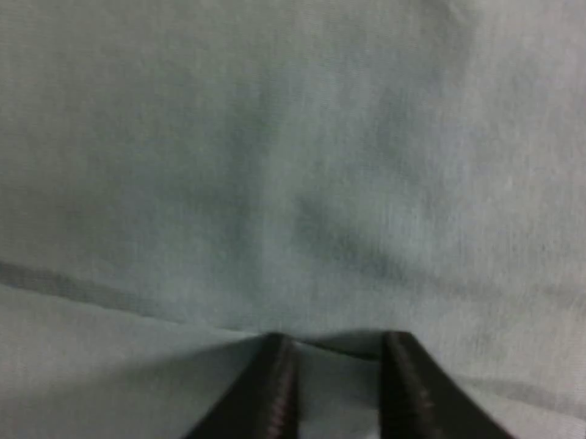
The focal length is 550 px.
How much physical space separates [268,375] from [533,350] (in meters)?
0.07

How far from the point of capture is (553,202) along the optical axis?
11.8 cm

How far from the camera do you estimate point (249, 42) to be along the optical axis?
0.11 m

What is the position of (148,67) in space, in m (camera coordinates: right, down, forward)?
(-0.027, -0.029, 0.107)

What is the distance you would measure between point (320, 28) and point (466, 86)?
0.03 meters

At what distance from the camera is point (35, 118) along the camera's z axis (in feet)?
0.35

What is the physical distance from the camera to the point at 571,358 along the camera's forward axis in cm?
12.6

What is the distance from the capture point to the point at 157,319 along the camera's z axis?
0.385 ft

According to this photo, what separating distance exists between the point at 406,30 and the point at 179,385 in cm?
8.8

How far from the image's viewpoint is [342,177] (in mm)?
114

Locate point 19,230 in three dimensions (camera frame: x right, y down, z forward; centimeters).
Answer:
(-5.3, 0.2, 11.2)

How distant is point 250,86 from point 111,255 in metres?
0.04

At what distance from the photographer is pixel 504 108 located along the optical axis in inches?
4.46

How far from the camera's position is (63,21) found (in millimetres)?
104

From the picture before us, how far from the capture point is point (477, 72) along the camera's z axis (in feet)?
0.36

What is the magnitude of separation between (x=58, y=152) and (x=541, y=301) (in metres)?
0.11

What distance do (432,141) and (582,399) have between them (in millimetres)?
73

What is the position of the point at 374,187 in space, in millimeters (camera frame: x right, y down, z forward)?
(17, -7, 115)
